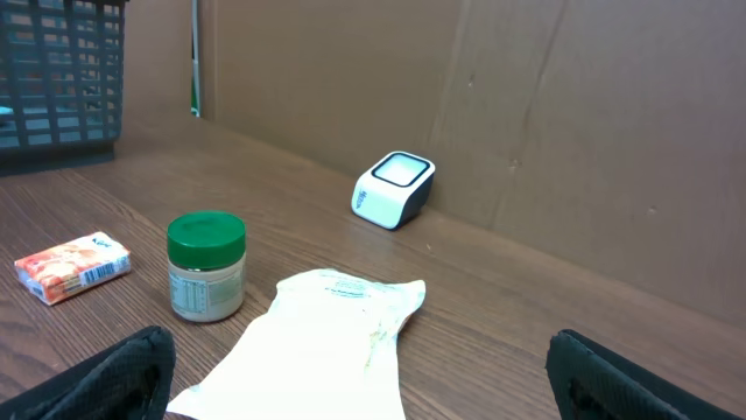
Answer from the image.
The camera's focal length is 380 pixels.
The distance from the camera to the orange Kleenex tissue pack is 36 centimetres.
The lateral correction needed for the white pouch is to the left.
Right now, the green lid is 27 centimetres from the gripper tips.
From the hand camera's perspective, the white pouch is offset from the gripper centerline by 16 centimetres down.
